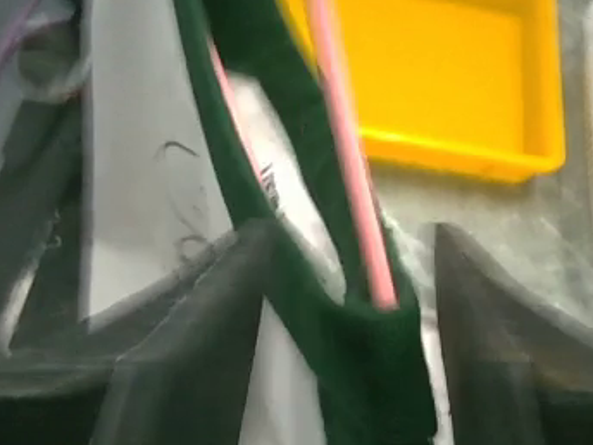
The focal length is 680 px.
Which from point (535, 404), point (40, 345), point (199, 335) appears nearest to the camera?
point (535, 404)

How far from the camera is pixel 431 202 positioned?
0.642m

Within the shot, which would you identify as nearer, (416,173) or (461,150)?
(461,150)

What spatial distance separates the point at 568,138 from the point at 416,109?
0.547ft

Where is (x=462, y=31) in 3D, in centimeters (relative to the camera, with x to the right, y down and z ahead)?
(18.4, -21.1, 72.2)

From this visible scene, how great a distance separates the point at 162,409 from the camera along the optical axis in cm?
7.5

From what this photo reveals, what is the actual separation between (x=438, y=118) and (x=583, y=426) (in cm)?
65.6

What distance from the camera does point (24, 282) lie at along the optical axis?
0.577 meters

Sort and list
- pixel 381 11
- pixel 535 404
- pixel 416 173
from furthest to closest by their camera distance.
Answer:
pixel 381 11
pixel 416 173
pixel 535 404

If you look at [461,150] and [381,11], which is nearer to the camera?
[461,150]

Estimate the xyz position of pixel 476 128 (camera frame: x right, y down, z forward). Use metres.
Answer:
(0.185, -0.096, 0.677)

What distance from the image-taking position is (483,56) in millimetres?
712

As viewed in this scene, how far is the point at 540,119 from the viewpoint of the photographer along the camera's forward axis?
64.1cm

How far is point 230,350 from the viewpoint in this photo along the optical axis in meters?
0.105

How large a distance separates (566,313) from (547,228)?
83 millimetres

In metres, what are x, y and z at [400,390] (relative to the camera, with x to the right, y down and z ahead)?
(0.020, 0.032, 0.134)

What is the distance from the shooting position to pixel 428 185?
64.8 centimetres

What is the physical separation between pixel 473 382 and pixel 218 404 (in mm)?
39

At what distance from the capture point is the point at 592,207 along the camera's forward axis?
0.634m

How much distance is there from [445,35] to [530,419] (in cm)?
72.3

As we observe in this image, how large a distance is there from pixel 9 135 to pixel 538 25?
53.5 cm

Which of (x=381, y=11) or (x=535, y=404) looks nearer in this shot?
(x=535, y=404)

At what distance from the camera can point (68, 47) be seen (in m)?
0.654
